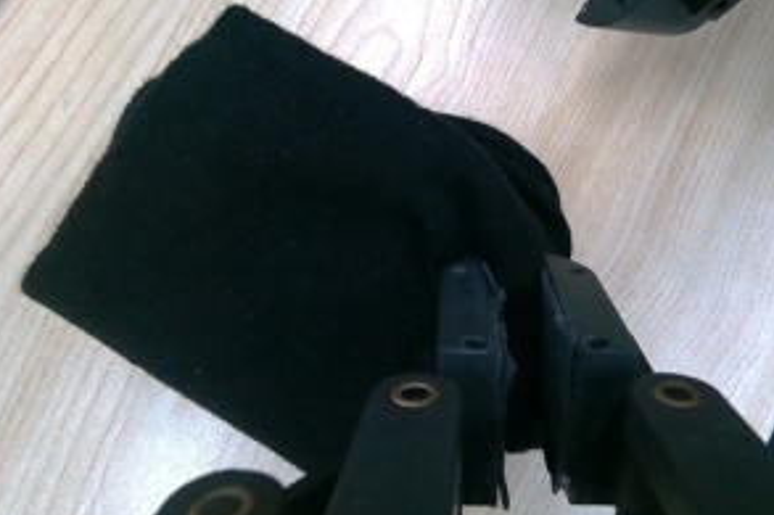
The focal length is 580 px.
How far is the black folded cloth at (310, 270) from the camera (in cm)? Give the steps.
Physical size ≈ 6.2 cm
Endpoints: (220, 416), (414, 104)
Apparent size = √((414 − 220)² + (416 − 104)²) = 367 px
Distance from the camera = focal length × physical size ÷ apparent size = 580 × 6.2 ÷ 367 = 9.8 cm
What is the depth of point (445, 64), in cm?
14.5
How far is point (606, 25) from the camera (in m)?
0.11
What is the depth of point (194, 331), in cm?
9.5
